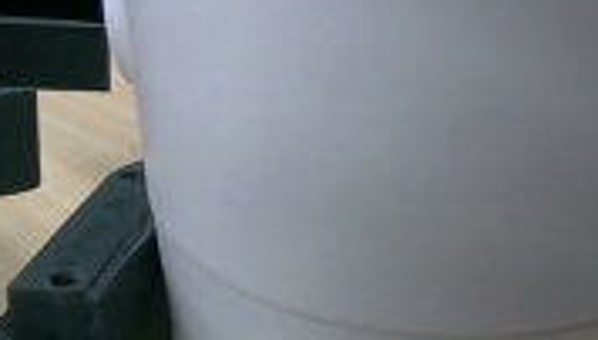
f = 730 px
From this vantage point, how far off is the jar at pixel (475, 170), in cm?
Answer:
5.3 cm.
From this vantage point, how far off is the surface at (78, 284), in cm?
Answer:
7.2 cm.
From this vantage point, how far off is the surface at (515, 250), in cm?
Answer:
5.7 cm.
From this vantage point, how far off is the surface at (277, 126), in cm?
Answer:
5.7 cm.
